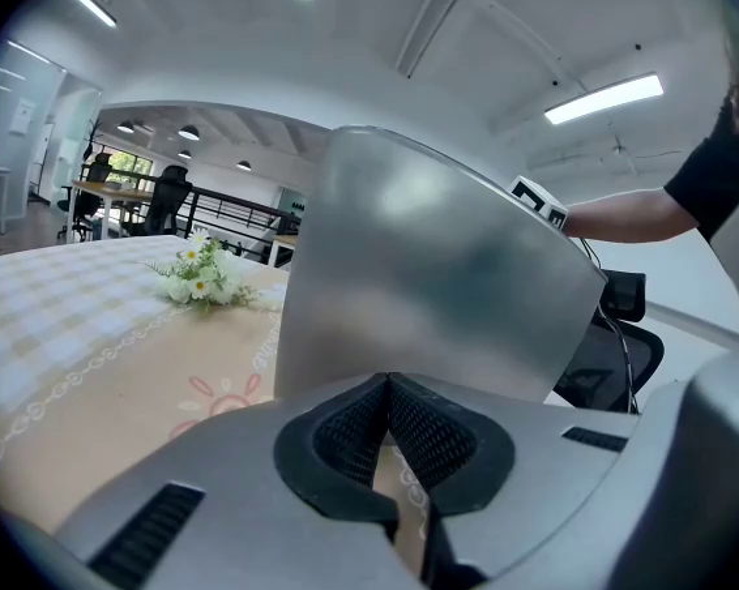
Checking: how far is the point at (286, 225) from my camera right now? 256.6 cm
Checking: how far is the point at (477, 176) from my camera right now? 9.9 cm
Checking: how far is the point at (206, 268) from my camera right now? 28.7 cm
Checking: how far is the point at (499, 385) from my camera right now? 16.3 cm
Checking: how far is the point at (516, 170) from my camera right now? 271.0 cm
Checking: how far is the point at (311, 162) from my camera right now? 428.5 cm
